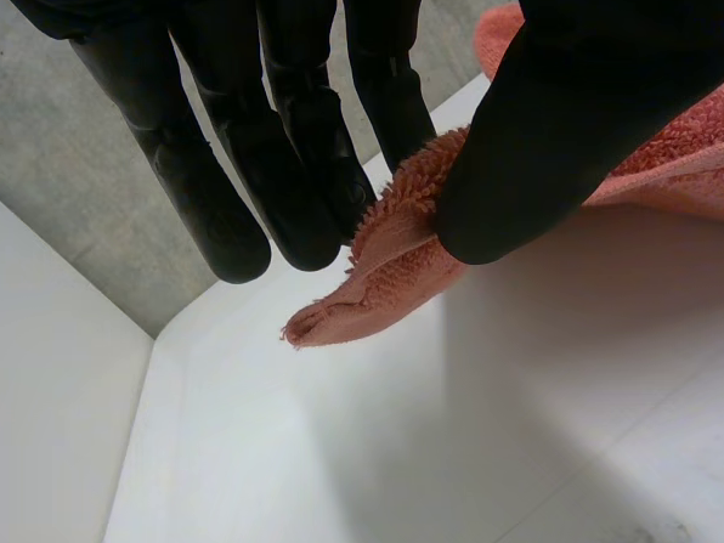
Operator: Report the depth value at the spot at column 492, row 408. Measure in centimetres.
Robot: 20.3 centimetres.
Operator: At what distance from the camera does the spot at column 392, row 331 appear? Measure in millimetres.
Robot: 292 millimetres.
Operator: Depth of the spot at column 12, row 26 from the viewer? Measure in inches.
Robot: 20.3 inches.
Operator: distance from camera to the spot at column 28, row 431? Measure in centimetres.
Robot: 35.4 centimetres.
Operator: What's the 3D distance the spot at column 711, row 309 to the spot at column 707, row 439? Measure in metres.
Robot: 0.055 metres.
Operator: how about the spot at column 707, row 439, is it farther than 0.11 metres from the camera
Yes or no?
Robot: Yes.
